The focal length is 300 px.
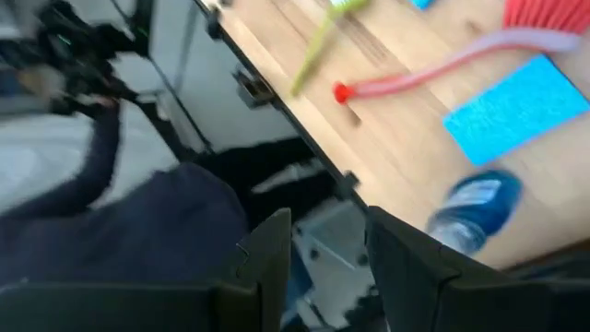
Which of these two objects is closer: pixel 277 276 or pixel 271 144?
pixel 277 276

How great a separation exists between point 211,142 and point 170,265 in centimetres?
194.0

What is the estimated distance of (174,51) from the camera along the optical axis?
246.1cm

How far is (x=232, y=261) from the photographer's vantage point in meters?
0.066

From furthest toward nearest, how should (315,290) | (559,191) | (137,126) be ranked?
(137,126)
(315,290)
(559,191)

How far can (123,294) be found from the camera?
0.115 feet

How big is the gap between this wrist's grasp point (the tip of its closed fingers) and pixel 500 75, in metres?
0.286

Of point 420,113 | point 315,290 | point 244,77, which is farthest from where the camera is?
point 315,290

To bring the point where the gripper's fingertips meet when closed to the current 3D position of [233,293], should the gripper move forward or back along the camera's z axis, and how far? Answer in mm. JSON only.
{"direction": "back", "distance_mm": 67}

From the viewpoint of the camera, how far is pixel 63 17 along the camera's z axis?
0.696 meters

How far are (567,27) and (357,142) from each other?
251 millimetres

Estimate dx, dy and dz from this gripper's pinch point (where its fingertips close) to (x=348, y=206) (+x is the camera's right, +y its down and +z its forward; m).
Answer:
(0.255, 0.174, 1.434)

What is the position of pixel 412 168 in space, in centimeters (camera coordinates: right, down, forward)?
(15.2, -0.1, 39.0)

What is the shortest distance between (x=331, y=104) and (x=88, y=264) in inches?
20.87

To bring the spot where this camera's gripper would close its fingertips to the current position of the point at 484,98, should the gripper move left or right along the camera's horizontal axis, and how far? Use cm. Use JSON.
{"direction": "right", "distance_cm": 17.6}

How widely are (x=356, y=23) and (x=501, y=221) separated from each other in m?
0.282

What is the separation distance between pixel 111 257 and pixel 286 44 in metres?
0.518

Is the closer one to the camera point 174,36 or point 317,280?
point 317,280

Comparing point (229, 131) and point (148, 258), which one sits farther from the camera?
point (229, 131)

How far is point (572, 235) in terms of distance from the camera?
0.961 ft

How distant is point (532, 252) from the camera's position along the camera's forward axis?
0.322m

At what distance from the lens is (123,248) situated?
1.964 feet

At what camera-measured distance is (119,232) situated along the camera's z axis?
61.0 cm

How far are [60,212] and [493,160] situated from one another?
789 millimetres

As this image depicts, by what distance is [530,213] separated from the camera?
312mm

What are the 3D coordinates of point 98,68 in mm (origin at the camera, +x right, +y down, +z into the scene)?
(-467, -236, 696)

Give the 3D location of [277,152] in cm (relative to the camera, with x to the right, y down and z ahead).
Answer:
(-7.0, -5.8, 108.0)
